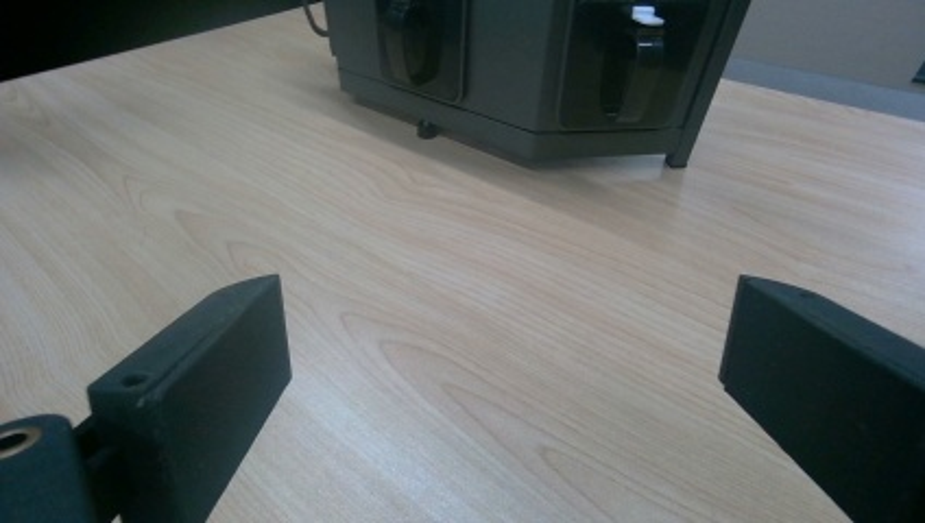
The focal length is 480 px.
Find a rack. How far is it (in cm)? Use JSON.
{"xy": [535, 75], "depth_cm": 32.6}
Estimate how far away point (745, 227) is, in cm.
32.6
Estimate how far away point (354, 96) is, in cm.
50.7
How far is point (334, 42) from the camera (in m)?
0.457
